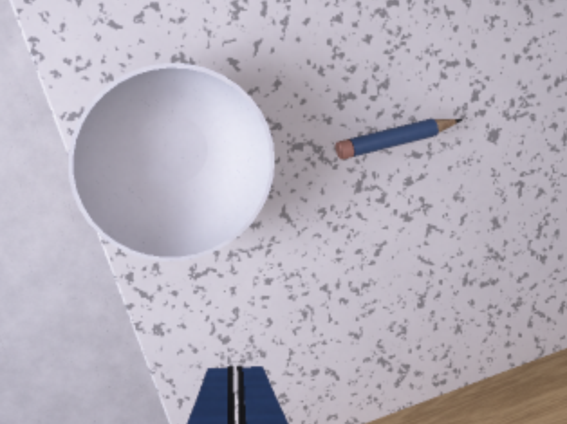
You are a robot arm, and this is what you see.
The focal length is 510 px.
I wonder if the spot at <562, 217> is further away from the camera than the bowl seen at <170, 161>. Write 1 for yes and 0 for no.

1

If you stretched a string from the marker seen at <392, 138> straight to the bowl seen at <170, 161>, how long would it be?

170 millimeters

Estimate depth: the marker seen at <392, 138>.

397 millimeters

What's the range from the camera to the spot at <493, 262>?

480 millimeters

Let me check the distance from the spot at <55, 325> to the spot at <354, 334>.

805 millimeters

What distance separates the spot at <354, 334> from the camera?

469 millimeters

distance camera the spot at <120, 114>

336 millimeters

